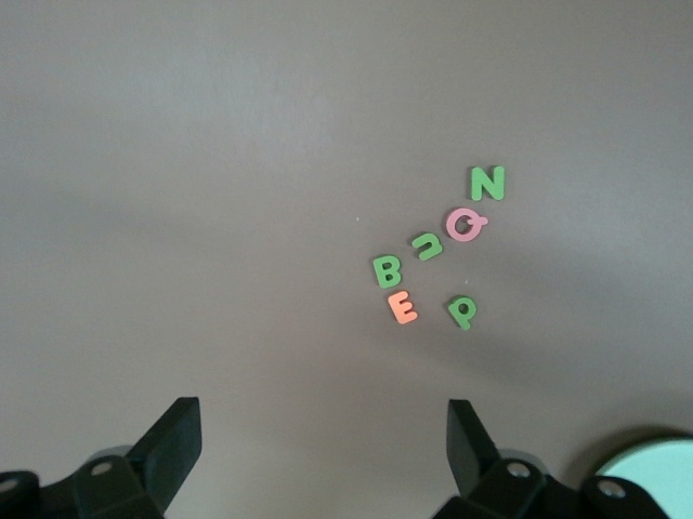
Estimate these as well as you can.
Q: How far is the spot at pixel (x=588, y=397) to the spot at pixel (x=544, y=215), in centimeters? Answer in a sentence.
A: The straight-line distance between the spot at pixel (x=588, y=397) and the spot at pixel (x=544, y=215) is 20.3 cm.
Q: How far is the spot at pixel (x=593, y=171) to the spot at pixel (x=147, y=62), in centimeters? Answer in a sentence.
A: The straight-line distance between the spot at pixel (x=593, y=171) and the spot at pixel (x=147, y=62) is 43.8 cm.
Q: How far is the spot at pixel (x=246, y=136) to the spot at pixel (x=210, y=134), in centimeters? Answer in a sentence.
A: The straight-line distance between the spot at pixel (x=246, y=136) and the spot at pixel (x=210, y=134) is 3.6 cm.
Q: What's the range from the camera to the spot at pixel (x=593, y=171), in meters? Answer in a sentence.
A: The distance between the lens and the spot at pixel (x=593, y=171) is 0.394 m.
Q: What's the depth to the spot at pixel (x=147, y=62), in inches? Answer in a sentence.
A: The distance between the lens and the spot at pixel (x=147, y=62) is 15.8 in.
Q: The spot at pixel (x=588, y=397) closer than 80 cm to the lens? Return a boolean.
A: True
